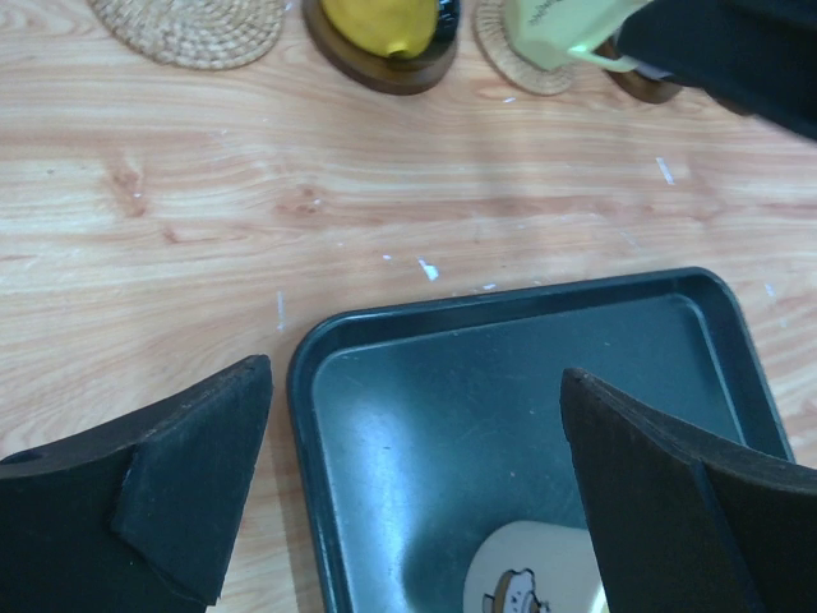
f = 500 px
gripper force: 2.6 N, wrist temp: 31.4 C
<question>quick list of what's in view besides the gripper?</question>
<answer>dark tray, woven mats, pale green cup, yellow item, white item with cartoon, wood-look table</answer>
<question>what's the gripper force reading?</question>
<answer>2.6 N</answer>
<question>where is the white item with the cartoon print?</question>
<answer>It's in the dark tray, near the bottom edge of the photo.</answer>
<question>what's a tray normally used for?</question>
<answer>holding or carrying things</answer>
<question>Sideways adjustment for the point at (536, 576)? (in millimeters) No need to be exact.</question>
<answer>right: 54</answer>
